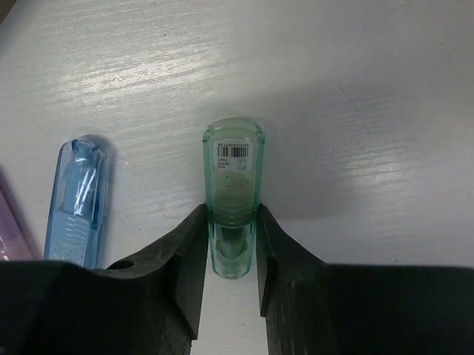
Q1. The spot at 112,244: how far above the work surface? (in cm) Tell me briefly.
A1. The spot at 112,244 is 0.0 cm above the work surface.

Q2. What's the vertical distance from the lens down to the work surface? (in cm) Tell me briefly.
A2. The camera is 13.0 cm above the work surface.

